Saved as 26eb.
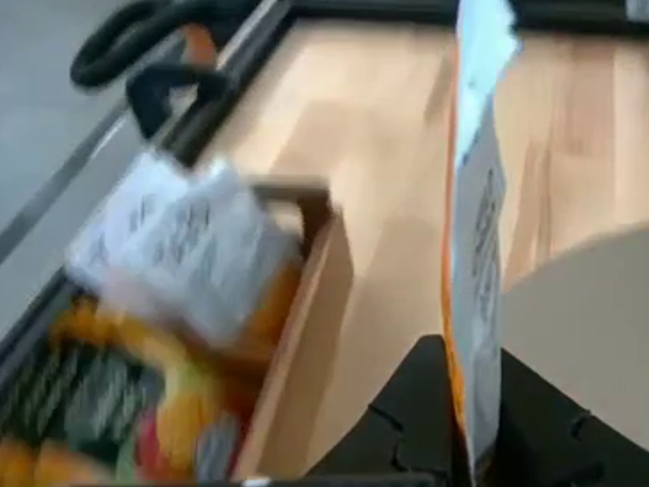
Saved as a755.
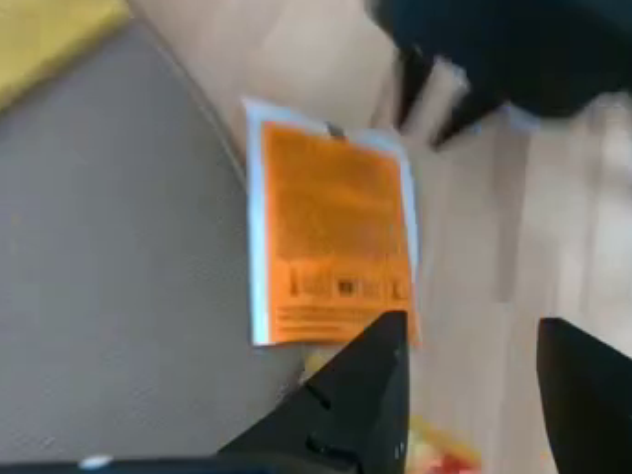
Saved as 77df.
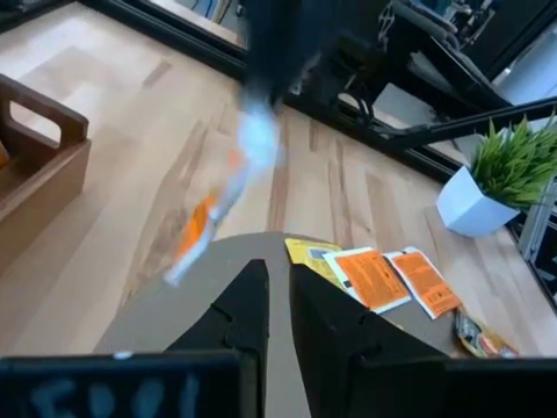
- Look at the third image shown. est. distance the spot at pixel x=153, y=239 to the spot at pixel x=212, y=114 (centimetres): 21.6
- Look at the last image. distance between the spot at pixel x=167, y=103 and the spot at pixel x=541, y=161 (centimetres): 43.7
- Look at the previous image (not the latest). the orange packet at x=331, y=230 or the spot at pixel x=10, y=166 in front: spot at pixel x=10, y=166
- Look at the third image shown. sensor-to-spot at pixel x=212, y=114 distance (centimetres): 44.6
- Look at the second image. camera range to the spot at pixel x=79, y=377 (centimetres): 15.0
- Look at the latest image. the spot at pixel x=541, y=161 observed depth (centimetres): 45.9
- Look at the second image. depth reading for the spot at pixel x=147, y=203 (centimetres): 17.4
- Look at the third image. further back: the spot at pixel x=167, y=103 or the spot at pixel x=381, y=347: spot at pixel x=167, y=103
